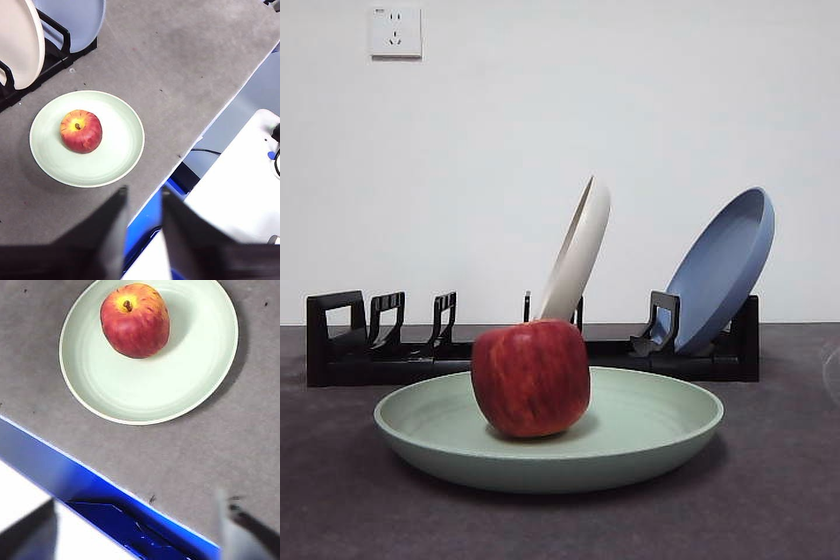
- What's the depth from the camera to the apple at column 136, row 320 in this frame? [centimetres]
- around 39.6 centimeters
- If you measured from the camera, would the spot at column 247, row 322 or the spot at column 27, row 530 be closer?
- the spot at column 27, row 530
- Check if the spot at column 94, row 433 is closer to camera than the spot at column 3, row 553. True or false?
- false
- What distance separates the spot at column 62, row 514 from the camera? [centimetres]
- around 42.5 centimeters
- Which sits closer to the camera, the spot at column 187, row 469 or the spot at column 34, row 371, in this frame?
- the spot at column 187, row 469
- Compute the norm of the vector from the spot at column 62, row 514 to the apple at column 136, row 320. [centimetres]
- around 21.7 centimeters
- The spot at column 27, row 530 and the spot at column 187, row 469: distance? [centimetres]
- around 31.9 centimeters
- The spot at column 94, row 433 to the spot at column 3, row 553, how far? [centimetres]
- around 35.6 centimeters
